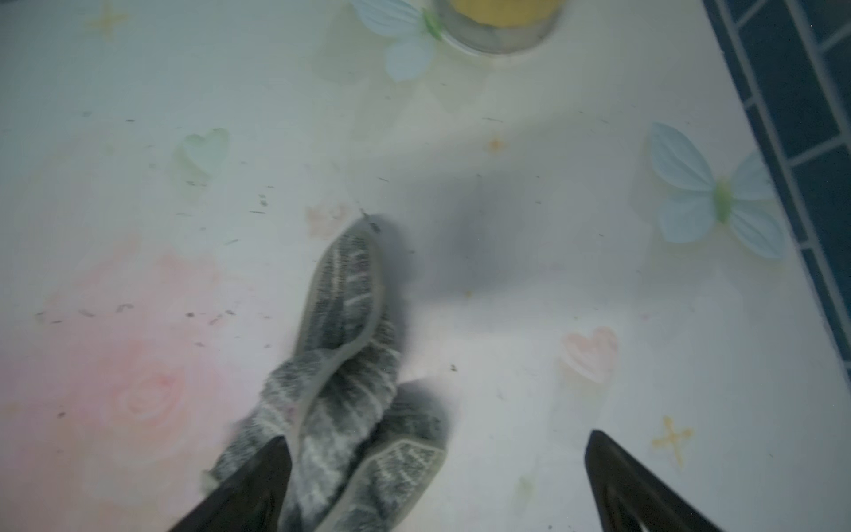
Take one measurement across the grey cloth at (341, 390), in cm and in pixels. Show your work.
Real span ≈ 9.5 cm
Edge pixels: (286, 361), (439, 442)
Span in the image = √((439 − 286)² + (442 − 361)²) = 173 px
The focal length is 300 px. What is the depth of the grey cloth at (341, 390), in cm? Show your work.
Depth = focal length × real span ÷ span in the image = 300 × 9.5 ÷ 173 = 16.5 cm
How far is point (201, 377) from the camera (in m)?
0.194
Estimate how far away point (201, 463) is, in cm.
18.6
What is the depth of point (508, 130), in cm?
21.9
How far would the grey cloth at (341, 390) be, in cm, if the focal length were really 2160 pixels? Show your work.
Depth = focal length × real span ÷ span in the image = 2160 × 9.5 ÷ 173 = 118.6 cm
